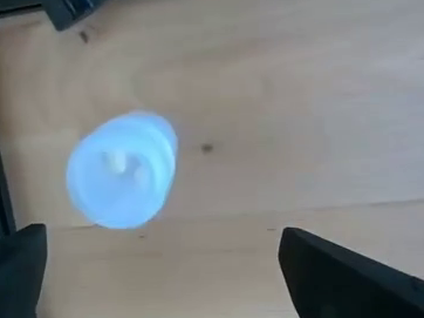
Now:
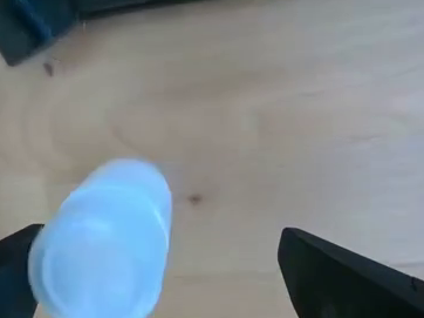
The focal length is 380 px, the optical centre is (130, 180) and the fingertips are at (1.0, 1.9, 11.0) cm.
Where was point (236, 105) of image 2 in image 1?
[241, 68]
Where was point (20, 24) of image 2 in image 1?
out of view
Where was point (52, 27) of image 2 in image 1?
[92, 0]
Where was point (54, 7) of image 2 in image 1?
out of view
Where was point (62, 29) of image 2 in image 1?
[99, 2]
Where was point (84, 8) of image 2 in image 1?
out of view
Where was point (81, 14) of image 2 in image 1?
out of view
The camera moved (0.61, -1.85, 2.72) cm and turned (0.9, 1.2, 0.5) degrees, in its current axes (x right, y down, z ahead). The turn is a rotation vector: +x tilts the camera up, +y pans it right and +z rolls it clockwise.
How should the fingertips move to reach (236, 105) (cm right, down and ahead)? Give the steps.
Same point in image 1: (241, 68)
Lens distortion: small
Without the rotation = (241, 68) rotated by (-0.9, -1.2, -0.5) degrees = (231, 74)
Shift in y = 74 - 105 = -31 px
Pixels from centre = 74 - 180 = -106 px
Depth = (focal length * move down - pixels from centre * move ahead) / shift = (380 * (-1.85) - (-106) * 2.72) / (-31) = (-703 - (-288.32)) / (-31) = -414.68 / (-31) = 13.4 cm
Right of the camera = (x - centre x) * depth / focal length = (236 - 130) * 13.4 / 380 = 3.7 cm
Down from the camera = (y - centre y) * depth / focal length = (105 - 180) * 13.4 / 380 = -2.6 cm
From the fingertips = (right, down, depth) - fingertips = (3.7, -2.6, 13.4) - (1.0, 1.9, 11.0) = (2.7, -4.5, 2.4) cm
Is that point where the fingertips would close? no
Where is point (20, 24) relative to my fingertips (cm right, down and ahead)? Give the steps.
Same point in image 1: out of view, so can't triangulate
Estimated depth: about 10.9 cm
Right of the camera = (x - centre x) * depth / focal length = (20 - 130) * 10.9 / 380 = -3.2 cm
Down from the camera = (y - centre y) * depth / focal length = (24 - 180) * 10.9 / 380 = -4.5 cm
From the fingertips = (right, down, depth) - fingertips = (-3.2, -4.5, 10.9) - (1.0, 1.9, 11.0) = (-4.2, -6.4, -0.1) cm
Is that point where the fingertips would close? no
